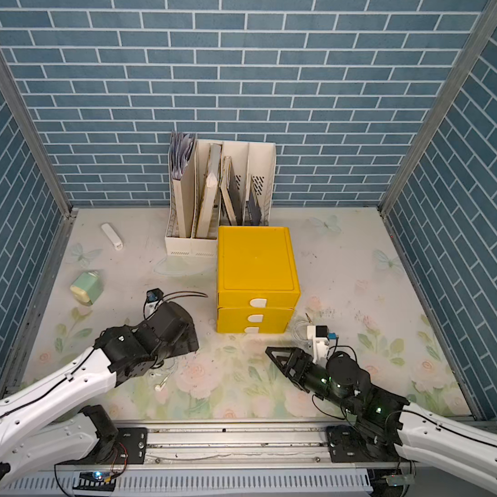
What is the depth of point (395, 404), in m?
0.62
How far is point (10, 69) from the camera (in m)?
0.89
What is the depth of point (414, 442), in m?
0.58
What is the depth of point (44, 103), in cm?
95.7
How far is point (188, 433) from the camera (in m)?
0.78
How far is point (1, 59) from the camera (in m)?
0.85
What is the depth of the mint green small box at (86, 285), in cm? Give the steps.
Actual span ≈ 9.3 cm
Edge pixels: (79, 300), (94, 270)
Apparent span = √((94 − 79)² + (300 − 270)²) = 34 px
Focal length ≈ 330 px
Depth = focal length × actual span / apparent span = 330 × 9.3 / 34 = 90.3 cm
